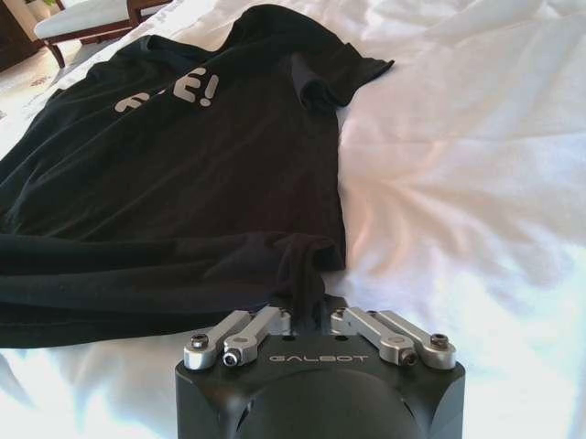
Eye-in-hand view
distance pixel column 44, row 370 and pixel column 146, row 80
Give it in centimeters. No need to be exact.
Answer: 45 centimeters
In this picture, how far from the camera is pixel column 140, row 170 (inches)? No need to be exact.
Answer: 16 inches
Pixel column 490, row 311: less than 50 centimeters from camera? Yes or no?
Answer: Yes
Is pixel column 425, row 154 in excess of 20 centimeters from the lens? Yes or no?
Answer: Yes
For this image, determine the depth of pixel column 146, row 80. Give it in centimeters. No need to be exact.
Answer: 57 centimeters
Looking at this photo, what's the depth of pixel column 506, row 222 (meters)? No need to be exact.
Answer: 0.26 meters
